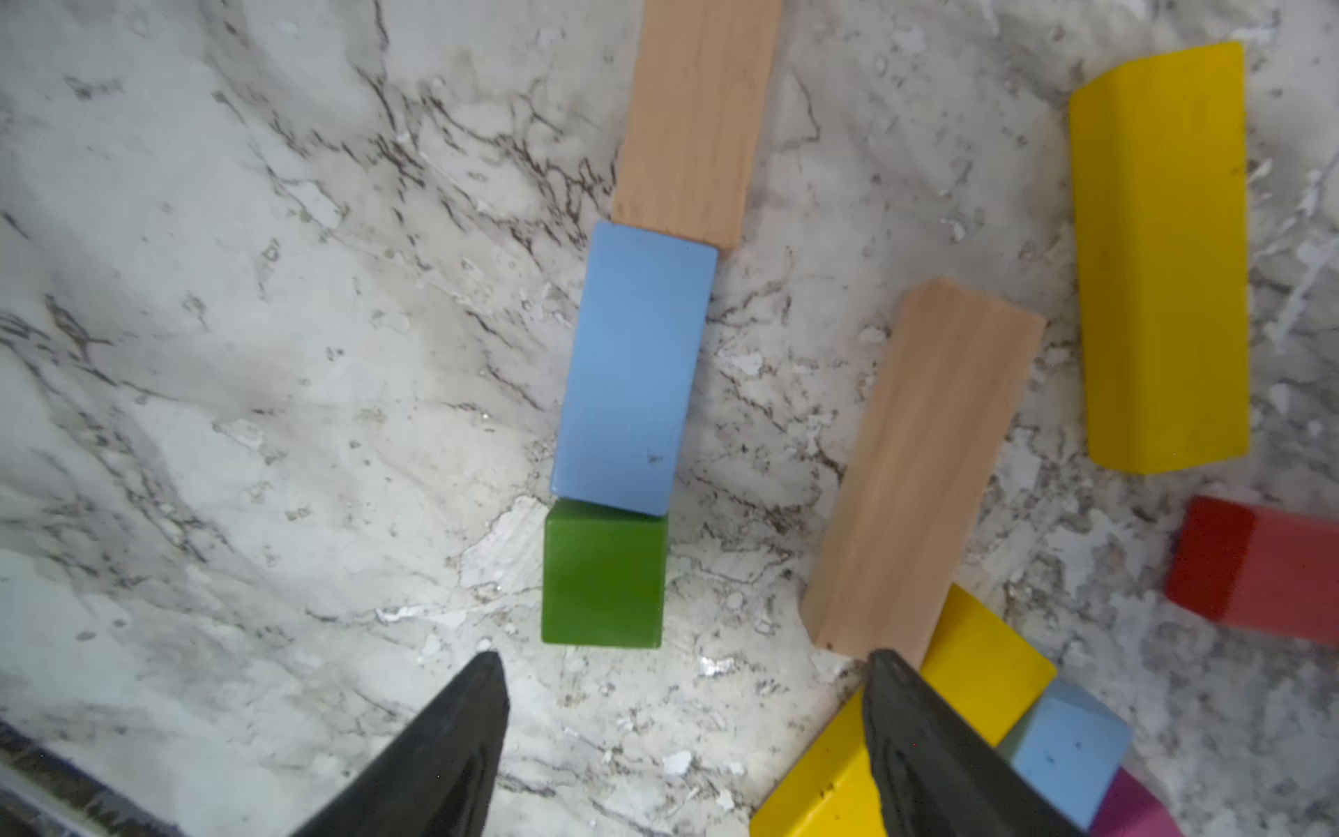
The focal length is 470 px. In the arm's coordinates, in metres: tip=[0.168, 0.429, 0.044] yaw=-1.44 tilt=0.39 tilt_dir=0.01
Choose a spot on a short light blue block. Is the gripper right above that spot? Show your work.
Short light blue block: pixel (648, 271)
Where the gripper would land: (671, 626)
Offset right in the picture: about -0.006 m
Offset up in the picture: about 0.079 m
Picture right, in the arm's axes = (cos(yaw), sin(yaw)) = (cos(-1.44), sin(-1.44)) = (0.130, -0.991)
Picture up, in the arm's axes = (-sin(yaw), cos(yaw)) = (0.991, 0.130)
Move = offset right * picture right + offset up * picture up = -0.006 * (0.130, -0.991) + 0.079 * (0.991, 0.130) = (0.078, 0.016) m
New position = tip + move = (0.168, 0.429) + (0.078, 0.016) = (0.246, 0.445) m
Distance to move = sqrt(0.078^2 + 0.016^2) = 0.080 m
Lined up (within 0.02 m)? 0.080 >= 0.02, so no
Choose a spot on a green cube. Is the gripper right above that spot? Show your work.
Green cube: pixel (607, 547)
Where the gripper would land: (671, 626)
Offset right in the picture: about -0.016 m
Offset up in the picture: about 0.019 m
Picture right, in the arm's axes = (cos(yaw), sin(yaw)) = (cos(-1.44), sin(-1.44)) = (0.130, -0.991)
Picture up, in the arm's axes = (-sin(yaw), cos(yaw)) = (0.991, 0.130)
Move = offset right * picture right + offset up * picture up = -0.016 * (0.130, -0.991) + 0.019 * (0.991, 0.130) = (0.017, 0.018) m
New position = tip + move = (0.168, 0.429) + (0.017, 0.018) = (0.185, 0.447) m
Distance to move = sqrt(0.017^2 + 0.018^2) = 0.025 m
Lined up (within 0.02 m)? 0.025 >= 0.02, so no
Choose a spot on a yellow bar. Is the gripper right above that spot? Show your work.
Yellow bar: pixel (1160, 117)
Where the gripper would land: (671, 626)
Offset right in the picture: about 0.111 m
Offset up in the picture: about 0.115 m
Picture right, in the arm's axes = (cos(yaw), sin(yaw)) = (cos(-1.44), sin(-1.44)) = (0.130, -0.991)
Picture up, in the arm's axes = (-sin(yaw), cos(yaw)) = (0.991, 0.130)
Move = offset right * picture right + offset up * picture up = 0.111 * (0.130, -0.991) + 0.115 * (0.991, 0.130) = (0.128, -0.095) m
New position = tip + move = (0.168, 0.429) + (0.128, -0.095) = (0.296, 0.334) m
Distance to move = sqrt(0.128^2 + (-0.095)^2) = 0.159 m
Lined up (within 0.02 m)? 0.159 >= 0.02, so no
